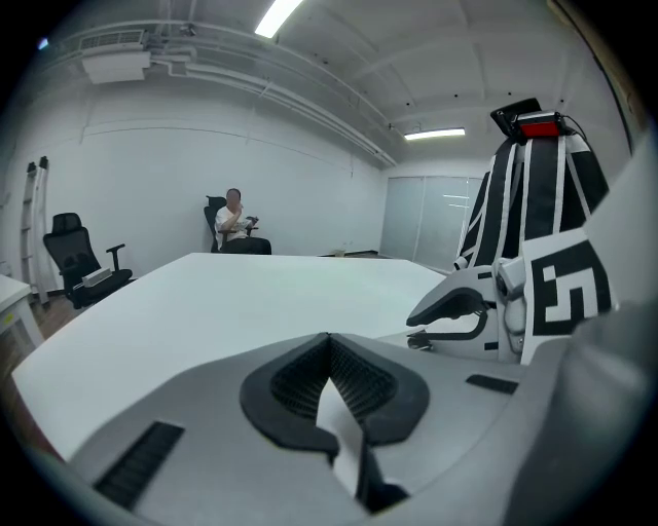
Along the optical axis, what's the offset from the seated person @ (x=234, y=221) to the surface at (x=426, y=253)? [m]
1.97
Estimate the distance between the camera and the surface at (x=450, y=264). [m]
3.15
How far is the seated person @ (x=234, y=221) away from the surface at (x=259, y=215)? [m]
0.74
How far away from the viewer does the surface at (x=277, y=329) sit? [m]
0.20
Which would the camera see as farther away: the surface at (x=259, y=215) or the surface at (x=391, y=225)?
surface at (x=391, y=225)
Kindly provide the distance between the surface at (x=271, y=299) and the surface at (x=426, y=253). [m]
4.23
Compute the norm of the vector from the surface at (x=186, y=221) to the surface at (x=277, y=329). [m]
2.37
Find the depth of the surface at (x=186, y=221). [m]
1.61
